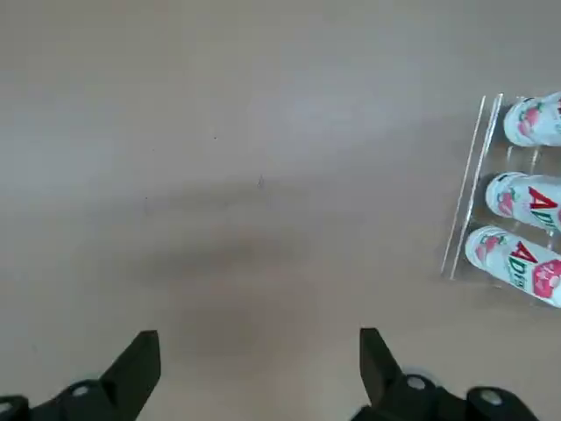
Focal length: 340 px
<question>Do you know how far the fingertips are from the pink-capped bottles near (x=532, y=200)? Reply in plain English.</question>
<answer>The pink-capped bottles near (x=532, y=200) sits 0.415m from the gripper's fingertips.</answer>
